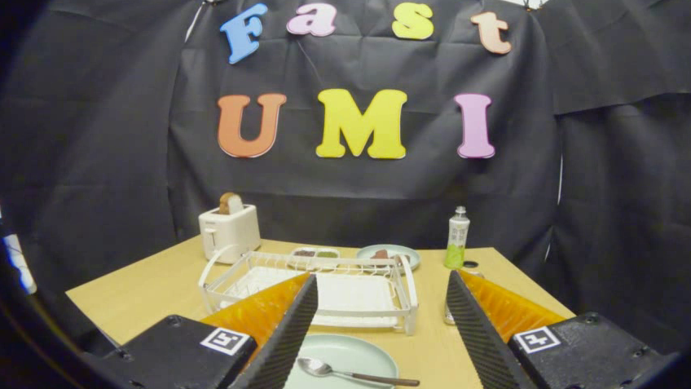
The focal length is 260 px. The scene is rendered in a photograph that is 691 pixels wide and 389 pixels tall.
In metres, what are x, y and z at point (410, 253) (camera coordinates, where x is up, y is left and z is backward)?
(-0.226, -0.208, -0.833)

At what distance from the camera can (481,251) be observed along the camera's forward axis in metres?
0.829

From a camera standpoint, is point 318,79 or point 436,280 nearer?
point 436,280

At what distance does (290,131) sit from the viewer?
39.28 inches

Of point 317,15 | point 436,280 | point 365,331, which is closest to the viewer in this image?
point 365,331

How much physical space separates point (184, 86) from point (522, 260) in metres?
1.838

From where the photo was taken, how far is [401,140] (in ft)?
3.201

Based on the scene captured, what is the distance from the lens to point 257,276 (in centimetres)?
63.6

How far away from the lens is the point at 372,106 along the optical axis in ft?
3.180

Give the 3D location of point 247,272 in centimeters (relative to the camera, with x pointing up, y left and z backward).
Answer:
(-24.5, 27.2, -65.1)

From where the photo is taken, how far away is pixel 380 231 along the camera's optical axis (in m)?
1.018

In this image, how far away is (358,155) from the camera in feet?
3.256

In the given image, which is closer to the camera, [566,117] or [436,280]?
[436,280]

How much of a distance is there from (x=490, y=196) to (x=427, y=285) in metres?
0.571

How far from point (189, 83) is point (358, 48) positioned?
0.820 m

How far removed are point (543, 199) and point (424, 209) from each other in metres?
0.558

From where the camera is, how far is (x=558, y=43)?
68.3 cm

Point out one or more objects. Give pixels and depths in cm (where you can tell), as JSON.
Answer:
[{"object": "white toaster", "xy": [228, 228], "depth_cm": 68.7}, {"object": "small divided dish", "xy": [315, 254]}, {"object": "pale green plate", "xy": [344, 382]}, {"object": "wooden table", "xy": [124, 297]}, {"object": "green bottle", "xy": [457, 238], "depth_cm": 71.1}, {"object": "white wire dish rack", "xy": [376, 297]}]
